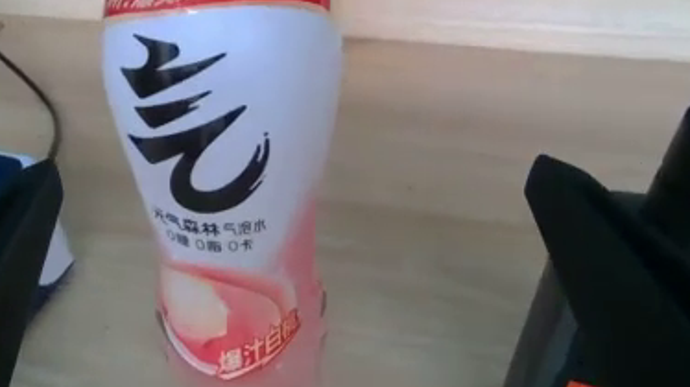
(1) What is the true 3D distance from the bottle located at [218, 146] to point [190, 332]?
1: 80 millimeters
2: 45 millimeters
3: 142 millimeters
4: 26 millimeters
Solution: 1: 80 millimeters
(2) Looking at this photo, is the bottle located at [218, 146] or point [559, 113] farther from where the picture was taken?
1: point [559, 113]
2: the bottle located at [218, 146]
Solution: 1: point [559, 113]
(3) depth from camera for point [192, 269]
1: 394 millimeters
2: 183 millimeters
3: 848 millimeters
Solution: 2: 183 millimeters
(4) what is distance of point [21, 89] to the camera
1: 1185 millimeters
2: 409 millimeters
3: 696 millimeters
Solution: 2: 409 millimeters
